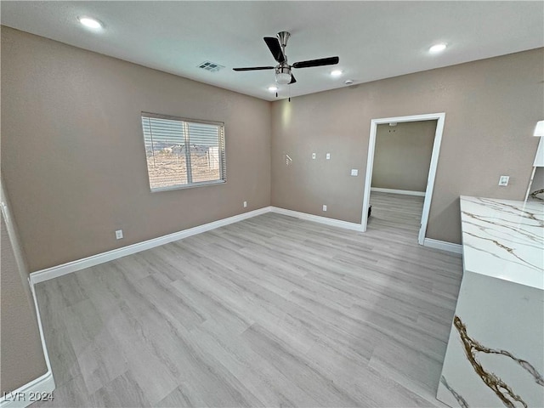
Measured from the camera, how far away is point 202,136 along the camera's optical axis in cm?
392

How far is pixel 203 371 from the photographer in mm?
1519

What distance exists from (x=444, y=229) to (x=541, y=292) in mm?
2791

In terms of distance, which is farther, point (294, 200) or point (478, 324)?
point (294, 200)

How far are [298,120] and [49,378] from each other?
4.90 m

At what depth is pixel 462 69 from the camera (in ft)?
9.61

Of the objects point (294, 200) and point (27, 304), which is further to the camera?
point (294, 200)

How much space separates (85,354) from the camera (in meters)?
1.64

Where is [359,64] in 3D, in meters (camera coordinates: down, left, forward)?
(-1.92, -1.21, 2.95)

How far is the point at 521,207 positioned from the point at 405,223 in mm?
2166

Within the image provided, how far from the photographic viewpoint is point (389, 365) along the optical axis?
1.56 metres

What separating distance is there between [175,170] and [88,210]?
4.25 feet

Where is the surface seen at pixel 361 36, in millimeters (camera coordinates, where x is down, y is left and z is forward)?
(-1764, -947, 2273)

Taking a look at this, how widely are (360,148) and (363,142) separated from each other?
0.11m

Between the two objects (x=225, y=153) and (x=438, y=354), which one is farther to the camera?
(x=225, y=153)

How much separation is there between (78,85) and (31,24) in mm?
591

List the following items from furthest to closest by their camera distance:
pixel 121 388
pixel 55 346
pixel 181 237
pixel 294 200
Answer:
pixel 294 200, pixel 181 237, pixel 55 346, pixel 121 388

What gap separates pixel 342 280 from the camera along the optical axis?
2.59 metres

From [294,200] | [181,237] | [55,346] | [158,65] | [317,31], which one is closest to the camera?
[55,346]

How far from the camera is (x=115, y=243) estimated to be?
308 cm

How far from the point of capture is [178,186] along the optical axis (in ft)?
12.1

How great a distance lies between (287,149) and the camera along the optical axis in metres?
5.04

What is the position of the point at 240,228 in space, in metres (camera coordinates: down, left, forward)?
(0.50, 0.63, 4.40)
